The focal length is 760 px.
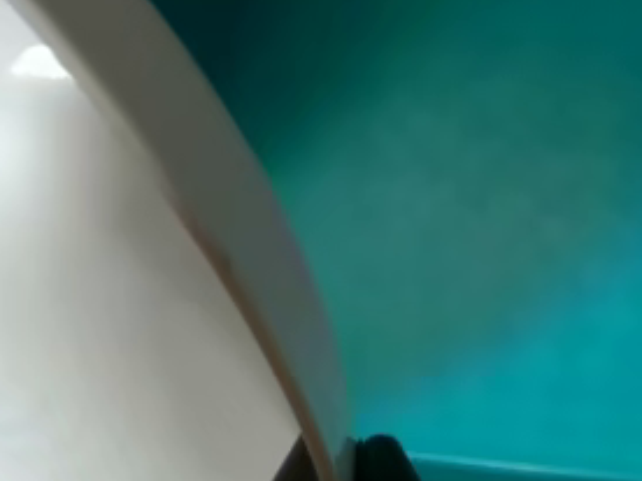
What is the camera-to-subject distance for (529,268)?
0.187m

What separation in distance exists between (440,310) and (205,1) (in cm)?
9.8

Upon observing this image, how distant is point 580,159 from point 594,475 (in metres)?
0.107

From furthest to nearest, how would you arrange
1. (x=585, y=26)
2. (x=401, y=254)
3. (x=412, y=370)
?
(x=412, y=370) → (x=401, y=254) → (x=585, y=26)

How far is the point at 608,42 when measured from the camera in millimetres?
152

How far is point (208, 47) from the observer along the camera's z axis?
0.170 metres

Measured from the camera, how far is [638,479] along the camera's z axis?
22.3 cm

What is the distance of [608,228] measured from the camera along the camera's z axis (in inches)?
6.96

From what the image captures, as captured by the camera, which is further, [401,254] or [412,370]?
[412,370]

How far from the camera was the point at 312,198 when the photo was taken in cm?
18.8

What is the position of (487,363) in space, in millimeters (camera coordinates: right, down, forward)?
(46, 34, 208)

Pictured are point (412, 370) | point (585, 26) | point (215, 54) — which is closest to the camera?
point (585, 26)

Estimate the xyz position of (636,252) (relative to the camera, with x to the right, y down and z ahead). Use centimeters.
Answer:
(7.6, 0.3, 17.9)

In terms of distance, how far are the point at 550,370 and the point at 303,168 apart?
0.287 feet

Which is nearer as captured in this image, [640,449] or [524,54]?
[524,54]

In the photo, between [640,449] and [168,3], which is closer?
[168,3]

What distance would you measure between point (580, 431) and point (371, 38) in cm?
12.9

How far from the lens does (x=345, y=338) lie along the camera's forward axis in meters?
0.213

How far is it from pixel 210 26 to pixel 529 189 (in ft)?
0.269

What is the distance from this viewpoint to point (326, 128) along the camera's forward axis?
17.7cm

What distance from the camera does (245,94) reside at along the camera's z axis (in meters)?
0.175

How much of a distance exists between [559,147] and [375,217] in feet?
0.155

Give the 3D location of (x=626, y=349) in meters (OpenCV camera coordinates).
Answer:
(0.080, 0.028, 0.196)
